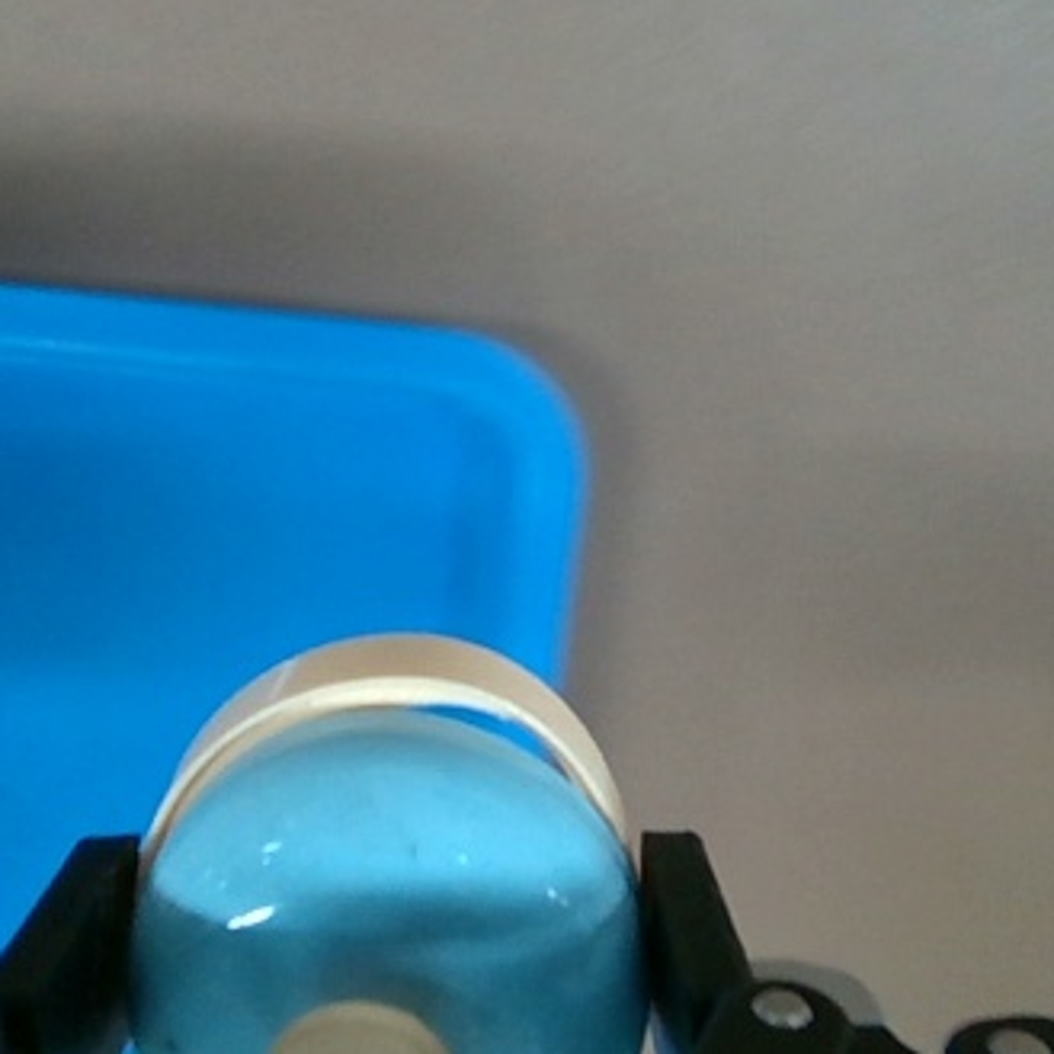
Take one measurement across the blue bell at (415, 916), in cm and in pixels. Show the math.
Physical size ~ 5.5 cm
Opposite edges: (136, 916), (639, 916)
Apparent size = 639 - 136 = 503 px
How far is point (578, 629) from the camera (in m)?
0.346
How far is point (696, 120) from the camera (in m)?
0.307
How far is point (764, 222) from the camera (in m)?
0.314
